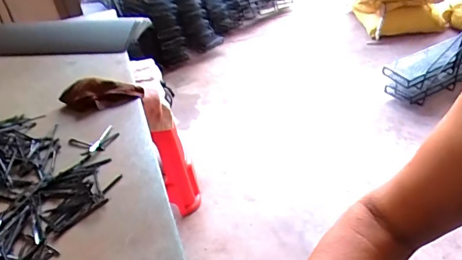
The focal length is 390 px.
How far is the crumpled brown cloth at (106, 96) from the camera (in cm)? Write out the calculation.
Endpoints: (59, 97), (144, 89)
Real span ~ 19.7 cm
Span in pixels = sqrt((144 - 59)**2 + (97 - 89)**2) = 85 px
Distance from the camera = focal length * real span / span in pixels = 390 * 19.7 / 85 = 90.4 cm
